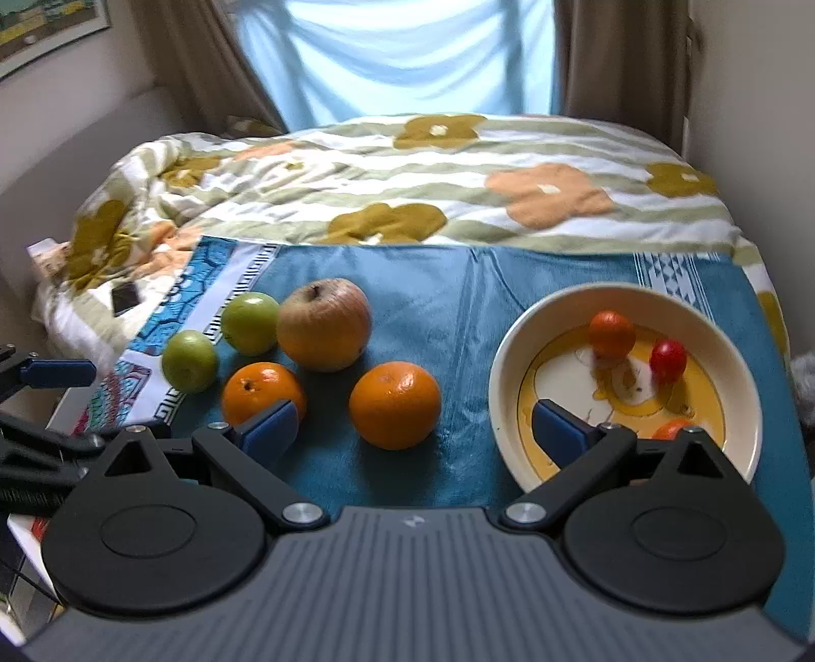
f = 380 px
1. To slide the small orange fruit located at [395, 405] away from the red tomato located at [669, 359], which way do I push it, left or right, from the camera's view? Answer in JSON.
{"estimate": "left"}
2. Sweeping your eyes across from the right edge, would the bowl located at [564, 311] be seen before or after the midpoint? Answer in JSON.
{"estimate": "before"}
3. Held at the same distance in front of a wrist camera, which would block more of the view, the small orange fruit located at [395, 405] or the red tomato located at [669, 359]? Answer in JSON.
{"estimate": "the small orange fruit"}
4. If someone at the camera is told to take the leftmost of the two, which do they pick, the red tomato located at [669, 359] or the small orange fruit located at [395, 405]? Answer in JSON.
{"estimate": "the small orange fruit"}
